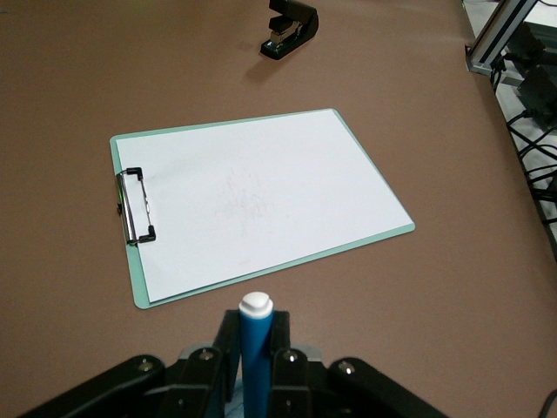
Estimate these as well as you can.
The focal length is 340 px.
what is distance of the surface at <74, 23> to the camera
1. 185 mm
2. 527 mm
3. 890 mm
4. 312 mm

2

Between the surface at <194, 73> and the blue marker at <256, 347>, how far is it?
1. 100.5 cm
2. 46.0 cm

2

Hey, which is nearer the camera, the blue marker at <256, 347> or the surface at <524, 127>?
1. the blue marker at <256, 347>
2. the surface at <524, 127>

1

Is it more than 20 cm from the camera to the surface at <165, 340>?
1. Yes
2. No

1

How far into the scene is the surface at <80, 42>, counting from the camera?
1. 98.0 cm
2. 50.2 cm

2

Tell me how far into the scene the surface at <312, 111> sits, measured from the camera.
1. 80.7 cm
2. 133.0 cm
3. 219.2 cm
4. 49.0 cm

4

